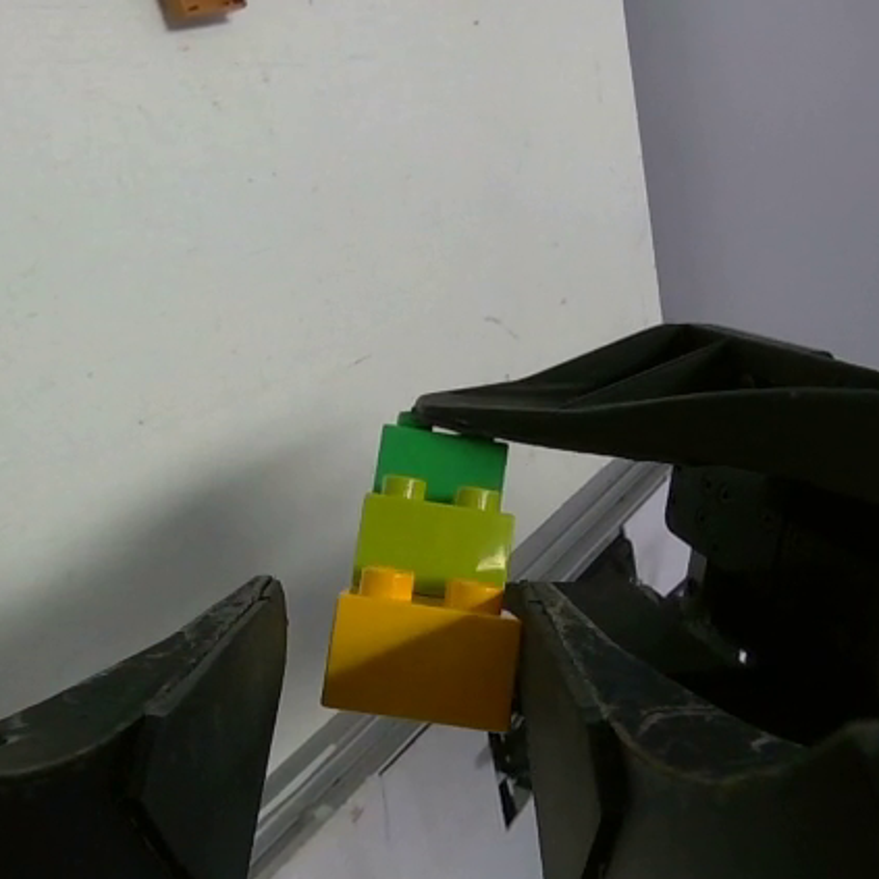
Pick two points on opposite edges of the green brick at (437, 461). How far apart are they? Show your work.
Actual span ≈ 3.2 cm
Edge pixels: (380, 450), (504, 474)
Apparent span = √((504 − 380)² + (474 − 450)²) = 126 px
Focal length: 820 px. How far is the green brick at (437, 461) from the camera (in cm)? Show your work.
Depth = focal length × actual span / apparent span = 820 × 3.2 / 126 = 20.8 cm
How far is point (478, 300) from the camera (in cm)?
47.2
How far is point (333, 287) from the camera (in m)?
0.38
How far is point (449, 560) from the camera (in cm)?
16.8
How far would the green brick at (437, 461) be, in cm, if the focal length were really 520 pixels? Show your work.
Depth = focal length × actual span / apparent span = 520 × 3.2 / 126 = 13.2 cm
